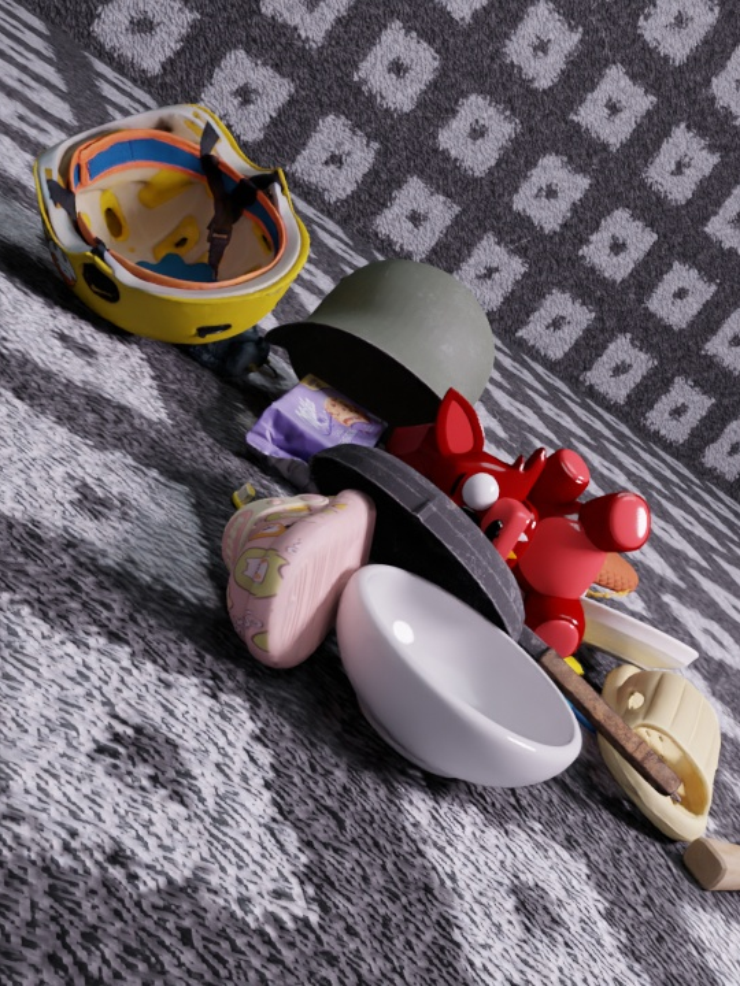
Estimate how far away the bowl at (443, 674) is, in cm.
78.2
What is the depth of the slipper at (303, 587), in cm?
78.7
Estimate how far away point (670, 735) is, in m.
0.98
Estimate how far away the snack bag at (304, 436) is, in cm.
111.3
